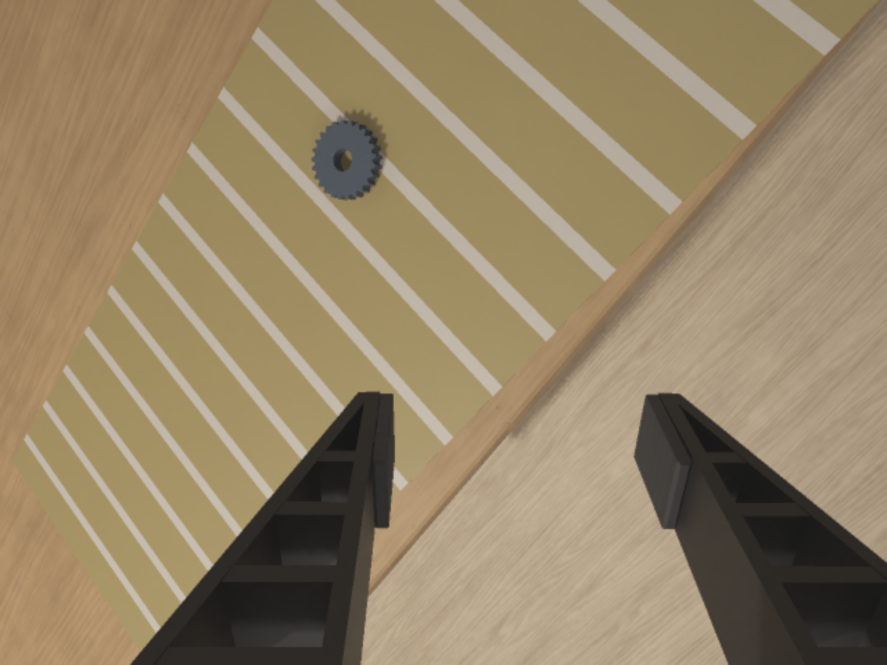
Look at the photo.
Looking at this photo, what's the depth of the point at (661,82)?
0.285 m
Q: lateral offset of the gear @ (359,166) from the end effector's fingertips.
0.054 m to the left
gripper pushed 0.58 m where it points... still short of the gear @ (359,166)? Return a boolean.
false
Quick sanity check: is the point at (574,15) closer than 0.5 m to the end effector tips? Return a boolean.
true
